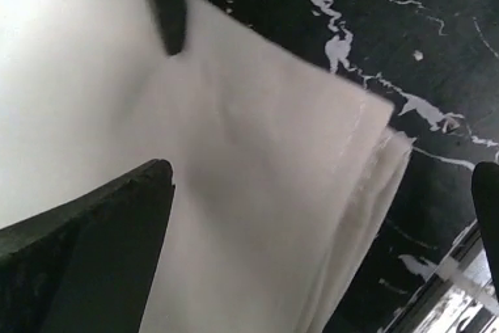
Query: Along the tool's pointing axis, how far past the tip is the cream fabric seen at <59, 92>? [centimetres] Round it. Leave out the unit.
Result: 4
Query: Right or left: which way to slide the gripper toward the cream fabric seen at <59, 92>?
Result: left
